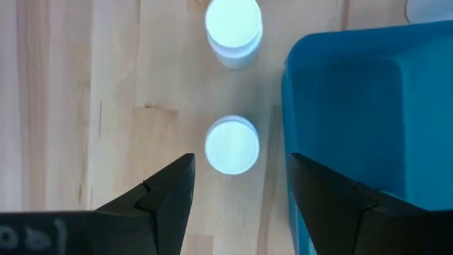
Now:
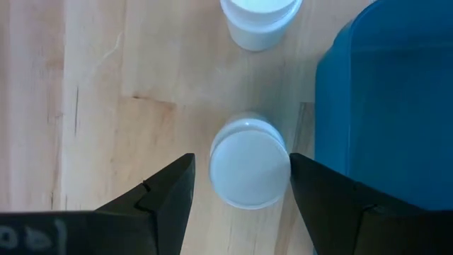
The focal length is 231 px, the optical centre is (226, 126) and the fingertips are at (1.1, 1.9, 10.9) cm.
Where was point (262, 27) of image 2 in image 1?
[237, 54]
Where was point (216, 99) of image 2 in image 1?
[207, 106]
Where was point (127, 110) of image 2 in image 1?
[140, 117]
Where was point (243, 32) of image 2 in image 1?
[225, 58]
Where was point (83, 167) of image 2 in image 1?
[105, 164]
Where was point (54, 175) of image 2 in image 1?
[83, 171]
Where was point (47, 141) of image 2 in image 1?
[77, 144]
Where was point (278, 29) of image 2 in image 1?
[248, 54]
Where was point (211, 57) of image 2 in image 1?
[203, 75]
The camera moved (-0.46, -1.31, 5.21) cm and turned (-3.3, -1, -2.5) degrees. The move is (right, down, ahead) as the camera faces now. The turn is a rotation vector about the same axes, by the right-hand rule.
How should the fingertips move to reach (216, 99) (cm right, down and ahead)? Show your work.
Same point in image 1: (207, 106)
Lens distortion: small
Without the rotation = (207, 106) rotated by (3.3, 1, 2.5) degrees = (212, 92)
Disparity in y = 92 - 99 = -7 px, too small to triangulate
Depth by eye ≈ 16.5 cm
Right of the camera = (x - centre x) · depth / focal length = (216 - 226) · 16.5 / 231 = -0.7 cm
Down from the camera = (y - centre y) · depth / focal length = (99 - 126) · 16.5 / 231 = -1.9 cm
From the fingertips = (right, down, depth) - fingertips = (-0.7, -1.9, 16.5) - (1.1, 1.9, 10.9) = (-1.8, -3.8, 5.6) cm
Between the fingers? no
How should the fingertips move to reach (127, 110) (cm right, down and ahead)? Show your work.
Same point in image 1: (140, 117)
Lens distortion: small
Without the rotation = (140, 117) rotated by (3.3, 1, 2.5) degrees = (145, 100)
Disparity in x = 145 - 127 = 18 px
Pixels from centre = 145 - 226 = -81 px
Depth = (focal length · move right - pixels from centre · move ahead) / disparity = (231 · (-0.46) - (-81) · 5.21) / 18 = (-106.26 - (-422.01)) / 18 = 315.75 / 18 = 17.5 cm
Right of the camera = (x - centre x) · depth / focal length = (127 - 226) · 17.5 / 231 = -7.5 cm
Down from the camera = (y - centre y) · depth / focal length = (110 - 126) · 17.5 / 231 = -1.2 cm
From the fingertips = (right, down, depth) - fingertips = (-7.5, -1.2, 17.5) - (1.1, 1.9, 10.9) = (-8.6, -3.1, 6.6) cm
Between the fingers? no
